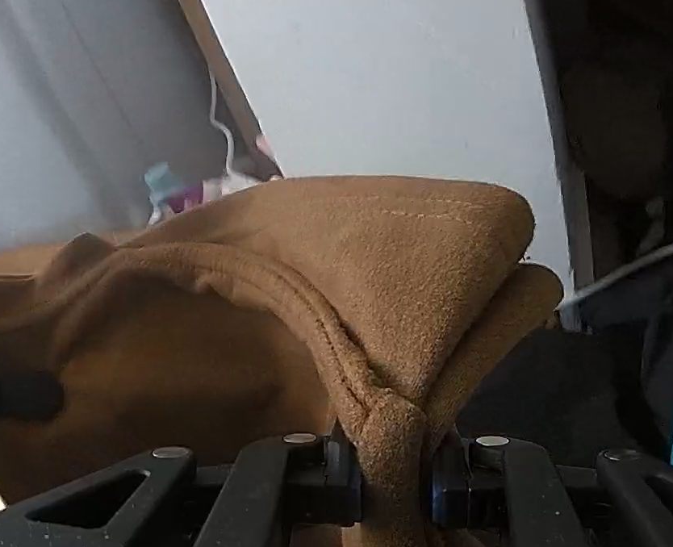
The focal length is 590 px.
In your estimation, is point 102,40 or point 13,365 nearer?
point 13,365

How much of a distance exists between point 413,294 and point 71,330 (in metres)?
0.141

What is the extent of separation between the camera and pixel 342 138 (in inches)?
20.09

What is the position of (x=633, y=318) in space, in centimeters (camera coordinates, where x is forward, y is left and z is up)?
(50.9, -27.3, -4.2)

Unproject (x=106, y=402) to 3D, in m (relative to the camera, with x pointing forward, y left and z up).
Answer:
(0.211, 0.086, -0.048)

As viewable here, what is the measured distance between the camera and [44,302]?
0.709 ft

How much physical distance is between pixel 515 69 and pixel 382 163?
146mm

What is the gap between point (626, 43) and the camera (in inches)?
27.81

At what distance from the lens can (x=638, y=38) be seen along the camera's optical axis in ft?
2.290

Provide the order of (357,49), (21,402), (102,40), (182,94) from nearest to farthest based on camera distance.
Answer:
(21,402), (357,49), (102,40), (182,94)

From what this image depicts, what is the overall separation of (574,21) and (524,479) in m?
0.832

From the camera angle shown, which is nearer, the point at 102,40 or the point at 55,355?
the point at 55,355

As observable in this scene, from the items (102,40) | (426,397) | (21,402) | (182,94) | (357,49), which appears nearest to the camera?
(426,397)

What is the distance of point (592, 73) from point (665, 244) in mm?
260

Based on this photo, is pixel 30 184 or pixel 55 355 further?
pixel 30 184

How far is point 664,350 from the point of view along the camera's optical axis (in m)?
0.464

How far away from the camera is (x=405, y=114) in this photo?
47.8cm

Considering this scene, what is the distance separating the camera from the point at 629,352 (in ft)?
1.606

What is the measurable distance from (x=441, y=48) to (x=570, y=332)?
27.3 cm

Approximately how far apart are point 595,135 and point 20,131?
0.776m

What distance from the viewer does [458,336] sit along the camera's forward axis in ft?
0.413

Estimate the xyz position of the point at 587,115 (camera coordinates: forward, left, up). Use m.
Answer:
(0.727, -0.326, 0.208)

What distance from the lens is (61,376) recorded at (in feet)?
0.707
